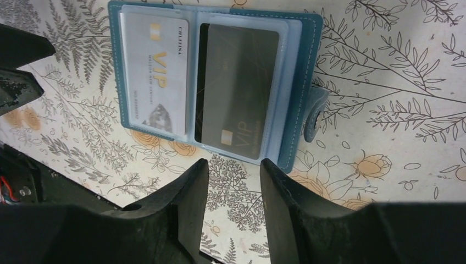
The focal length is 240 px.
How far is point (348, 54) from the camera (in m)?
0.137
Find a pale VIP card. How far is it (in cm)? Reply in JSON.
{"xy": [154, 34], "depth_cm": 16.8}
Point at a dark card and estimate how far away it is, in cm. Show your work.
Pixel: (237, 49)
Edges: (226, 150), (240, 27)
Size in pixels = sqrt((240 - 226)^2 + (150 - 27)^2) = 124 px
Real size: about 8.4 cm
Depth = focal length * real size / size in pixels = 240 * 8.4 / 124 = 16.3 cm
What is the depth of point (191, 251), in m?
0.090
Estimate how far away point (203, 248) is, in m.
0.241
